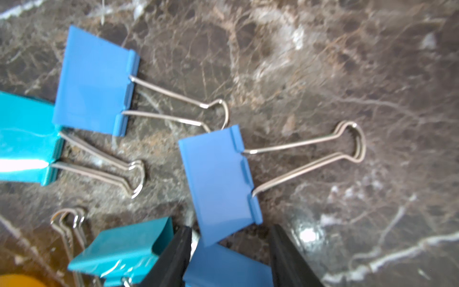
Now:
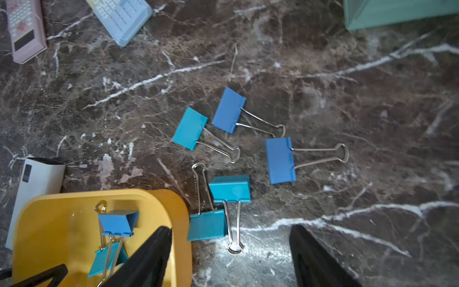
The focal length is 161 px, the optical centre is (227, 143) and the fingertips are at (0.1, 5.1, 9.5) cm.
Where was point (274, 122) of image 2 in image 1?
[204, 98]
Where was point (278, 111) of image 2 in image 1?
[210, 71]
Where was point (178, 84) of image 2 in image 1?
[3, 47]
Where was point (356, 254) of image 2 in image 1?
out of view
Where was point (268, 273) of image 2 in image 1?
out of view
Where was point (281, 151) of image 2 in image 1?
[221, 162]
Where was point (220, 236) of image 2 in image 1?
out of view
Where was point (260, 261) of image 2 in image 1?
out of view
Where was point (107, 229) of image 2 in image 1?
out of view
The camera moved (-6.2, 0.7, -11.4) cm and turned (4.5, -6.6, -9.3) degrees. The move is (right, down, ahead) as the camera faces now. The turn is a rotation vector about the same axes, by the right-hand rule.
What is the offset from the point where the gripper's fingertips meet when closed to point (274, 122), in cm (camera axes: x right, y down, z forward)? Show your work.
Match in image 1: (204, 98)
Lens distortion: small
Corrected for the turn = (204, 98) rotated by (-4.5, 6.6, 9.3) degrees = (229, 110)
Shift in x = 229 - 274 = -45 px
Pixels from centre = 229 - 227 = 2 px
Depth = (focal length · move right - pixels from centre · move ahead) / shift = (161 · (-6.2) - 2 · (-11.4)) / (-45) = (-998.2 - (-22.8)) / (-45) = -975.4 / (-45) = 21.7 cm
Right of the camera ≈ 6.3 cm
Down from the camera ≈ -2.6 cm
From the fingertips = (right, down, depth) - fingertips = (6.3, -2.6, 21.7) - (0.1, 5.1, 9.5) = (6.2, -7.7, 12.2) cm
If I closed now, would that point be between the fingertips? no
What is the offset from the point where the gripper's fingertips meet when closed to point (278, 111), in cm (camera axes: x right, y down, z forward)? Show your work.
Match in image 1: (210, 71)
Lens distortion: small
Corrected for the turn = (210, 71) rotated by (-4.5, 6.6, 9.3) degrees = (239, 85)
Shift in x = 239 - 278 = -39 px
Pixels from centre = 239 - 227 = 12 px
Depth = (focal length · move right - pixels from centre · move ahead) / shift = (161 · (-6.2) - 12 · (-11.4)) / (-39) = (-998.2 - (-136.8)) / (-39) = -861.4 / (-39) = 22.1 cm
Right of the camera ≈ 7.0 cm
Down from the camera ≈ -4.2 cm
From the fingertips = (right, down, depth) - fingertips = (7.0, -4.2, 22.1) - (0.1, 5.1, 9.5) = (6.9, -9.3, 12.6) cm
If I closed now, would that point be between the fingertips? no
